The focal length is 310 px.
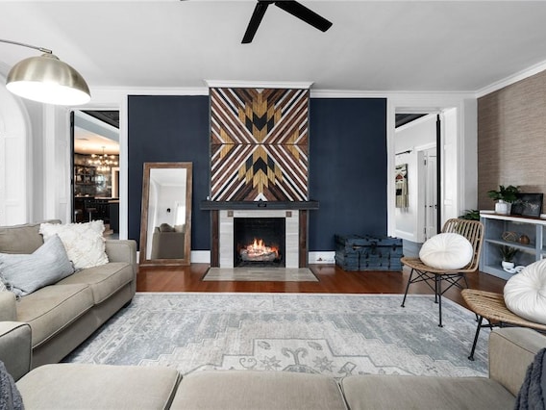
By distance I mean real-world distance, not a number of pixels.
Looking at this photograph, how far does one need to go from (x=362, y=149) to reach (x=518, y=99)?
82.7 inches

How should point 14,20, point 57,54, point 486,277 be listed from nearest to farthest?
point 14,20 < point 57,54 < point 486,277

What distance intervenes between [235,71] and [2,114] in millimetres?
3212

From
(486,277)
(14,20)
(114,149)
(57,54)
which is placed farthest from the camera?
(114,149)

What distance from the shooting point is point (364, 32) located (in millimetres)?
3184

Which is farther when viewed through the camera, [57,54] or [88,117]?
[88,117]

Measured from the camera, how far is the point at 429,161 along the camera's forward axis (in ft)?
22.7

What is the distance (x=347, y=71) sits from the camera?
421cm

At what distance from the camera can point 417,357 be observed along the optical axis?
6.98ft

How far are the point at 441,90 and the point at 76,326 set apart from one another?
5.67m

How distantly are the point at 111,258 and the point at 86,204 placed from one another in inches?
341

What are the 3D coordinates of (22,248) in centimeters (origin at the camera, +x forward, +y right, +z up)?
(234, -199, -35)

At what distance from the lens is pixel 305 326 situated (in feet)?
8.42

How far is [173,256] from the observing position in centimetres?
474

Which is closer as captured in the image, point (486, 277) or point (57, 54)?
point (57, 54)

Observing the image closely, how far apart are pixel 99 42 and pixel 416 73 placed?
4.02m

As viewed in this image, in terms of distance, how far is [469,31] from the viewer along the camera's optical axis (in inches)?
127

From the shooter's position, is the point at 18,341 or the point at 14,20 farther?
the point at 14,20

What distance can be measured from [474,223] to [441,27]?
6.48 ft

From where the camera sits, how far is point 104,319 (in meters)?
2.39

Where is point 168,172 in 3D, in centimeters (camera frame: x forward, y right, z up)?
(481, -166, 51)

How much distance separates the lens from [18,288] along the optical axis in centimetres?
197

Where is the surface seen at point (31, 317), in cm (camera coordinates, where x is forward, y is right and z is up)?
(163, -134, -62)
